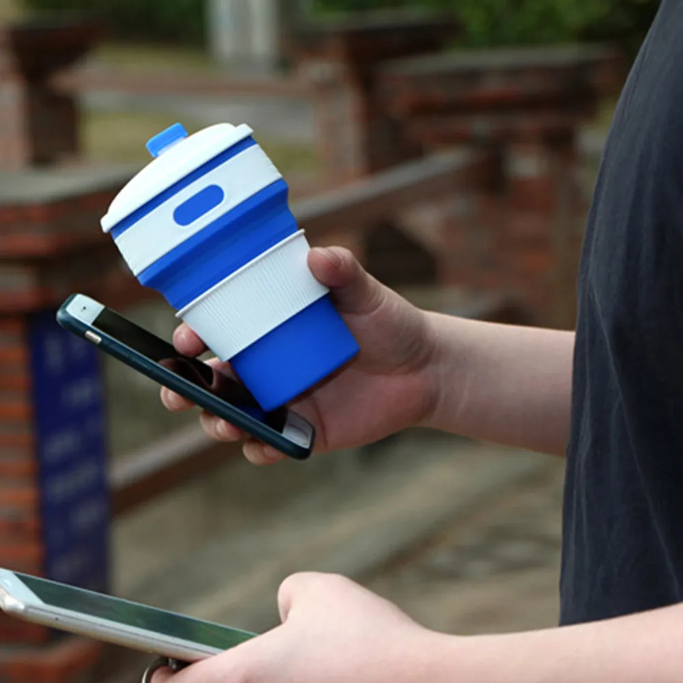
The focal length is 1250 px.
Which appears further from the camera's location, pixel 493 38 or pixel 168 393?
pixel 493 38

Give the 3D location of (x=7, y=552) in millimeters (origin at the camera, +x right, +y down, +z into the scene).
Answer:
(-790, 498, 2953)

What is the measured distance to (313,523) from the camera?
164 inches

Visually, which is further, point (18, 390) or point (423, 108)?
point (423, 108)

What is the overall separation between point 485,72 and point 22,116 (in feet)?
10.2

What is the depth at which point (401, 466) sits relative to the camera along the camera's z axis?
4.61 metres

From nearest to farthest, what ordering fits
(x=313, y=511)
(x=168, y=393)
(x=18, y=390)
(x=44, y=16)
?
1. (x=168, y=393)
2. (x=18, y=390)
3. (x=313, y=511)
4. (x=44, y=16)

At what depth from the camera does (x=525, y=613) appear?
3543mm

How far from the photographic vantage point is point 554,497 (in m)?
4.41

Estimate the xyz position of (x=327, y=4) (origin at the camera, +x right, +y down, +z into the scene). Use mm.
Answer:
(-147, -3545, 13148)

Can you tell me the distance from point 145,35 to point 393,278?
14.0 m

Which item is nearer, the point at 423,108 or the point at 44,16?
the point at 423,108

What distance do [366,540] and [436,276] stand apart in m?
3.89

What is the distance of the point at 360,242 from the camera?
6629 millimetres

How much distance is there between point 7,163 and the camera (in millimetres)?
6758

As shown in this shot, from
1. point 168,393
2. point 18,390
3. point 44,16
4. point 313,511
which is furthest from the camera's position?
point 44,16

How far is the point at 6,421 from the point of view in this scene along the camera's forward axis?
290cm

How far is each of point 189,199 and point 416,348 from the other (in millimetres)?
407

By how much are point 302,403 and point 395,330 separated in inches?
6.0

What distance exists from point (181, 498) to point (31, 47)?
255 centimetres

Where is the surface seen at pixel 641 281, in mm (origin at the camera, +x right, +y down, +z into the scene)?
(242, -48, 1008)

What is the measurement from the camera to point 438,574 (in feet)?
12.7

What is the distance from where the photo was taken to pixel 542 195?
4.86m
